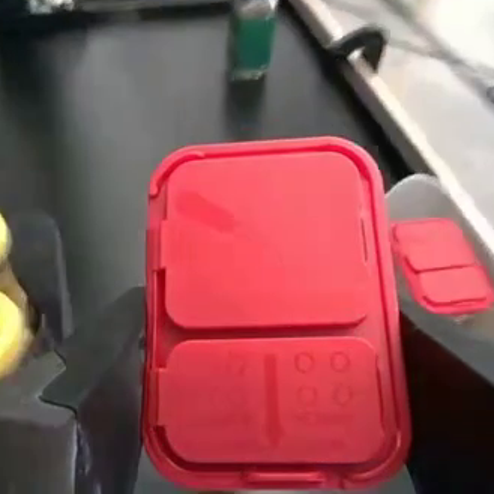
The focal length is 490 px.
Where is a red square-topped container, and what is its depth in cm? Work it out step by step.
Pixel: (265, 307)
Edges: (146, 315), (398, 312)
Apparent size = sqrt((398 - 146)^2 + (315 - 312)^2) = 252 px
Physical size ≈ 4.6 cm
Depth = focal length * physical size / apparent size = 490 * 4.6 / 252 = 8.9 cm
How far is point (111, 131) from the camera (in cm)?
49.1
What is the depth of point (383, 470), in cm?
7.7
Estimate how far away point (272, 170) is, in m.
0.095
